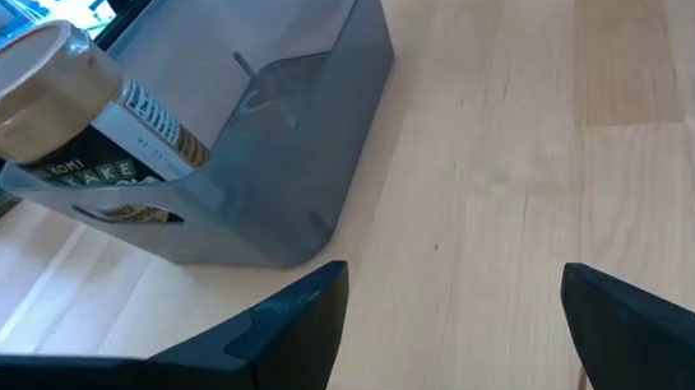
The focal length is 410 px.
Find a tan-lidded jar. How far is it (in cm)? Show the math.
Pixel: (89, 134)
Opposite edges: (36, 175), (126, 79)
Size in pixels = sqrt((126 - 36)^2 + (175 - 79)^2) = 132 px
Physical size: about 5.4 cm
Depth = focal length * physical size / size in pixels = 410 * 5.4 / 132 = 16.8 cm
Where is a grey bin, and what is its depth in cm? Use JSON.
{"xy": [263, 61], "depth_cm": 32.3}
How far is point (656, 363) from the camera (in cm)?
6.8
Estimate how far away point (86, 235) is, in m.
0.28
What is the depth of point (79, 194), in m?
0.17
